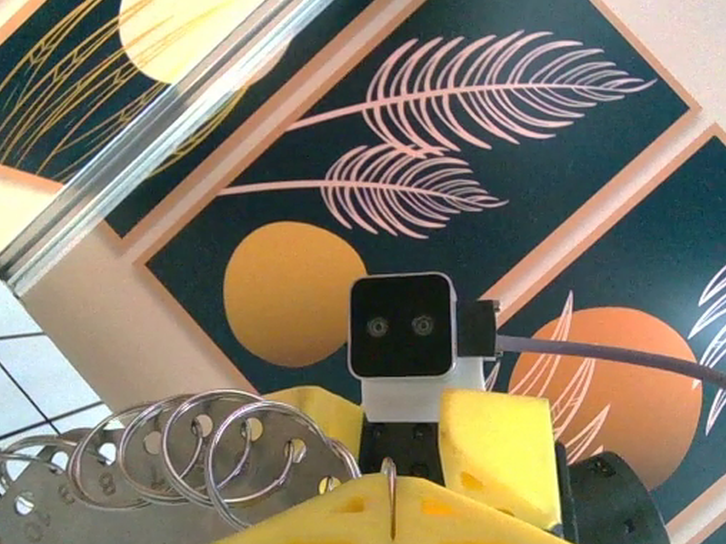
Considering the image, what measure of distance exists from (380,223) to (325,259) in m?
0.080

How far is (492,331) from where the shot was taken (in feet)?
0.734

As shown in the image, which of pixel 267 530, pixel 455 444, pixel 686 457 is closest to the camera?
pixel 267 530

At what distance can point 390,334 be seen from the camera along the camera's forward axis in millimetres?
221

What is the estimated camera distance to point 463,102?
68.3 centimetres

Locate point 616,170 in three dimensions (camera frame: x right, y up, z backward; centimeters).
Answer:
(30.1, 12.0, -66.4)

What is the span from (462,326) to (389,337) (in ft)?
0.097

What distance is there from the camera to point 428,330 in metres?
0.218

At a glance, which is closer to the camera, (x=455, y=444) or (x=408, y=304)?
(x=455, y=444)

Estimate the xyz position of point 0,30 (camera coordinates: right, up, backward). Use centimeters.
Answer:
(-28.3, 18.9, -45.7)

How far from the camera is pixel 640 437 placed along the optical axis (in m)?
0.653

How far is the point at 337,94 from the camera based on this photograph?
2.285ft

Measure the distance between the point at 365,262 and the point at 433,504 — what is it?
24.03 inches

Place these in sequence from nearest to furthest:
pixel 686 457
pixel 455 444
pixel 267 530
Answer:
pixel 267 530, pixel 455 444, pixel 686 457

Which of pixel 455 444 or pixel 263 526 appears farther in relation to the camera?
pixel 455 444

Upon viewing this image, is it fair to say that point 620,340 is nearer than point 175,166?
Yes

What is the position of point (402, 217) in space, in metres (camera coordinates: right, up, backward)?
(0.048, 0.065, -0.686)

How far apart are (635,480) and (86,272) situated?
2.201 feet

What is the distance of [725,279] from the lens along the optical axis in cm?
64.9

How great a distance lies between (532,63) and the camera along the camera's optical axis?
26.65 inches

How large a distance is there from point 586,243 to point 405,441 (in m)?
0.535

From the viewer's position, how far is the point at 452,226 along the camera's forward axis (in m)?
0.680

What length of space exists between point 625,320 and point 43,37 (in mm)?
656
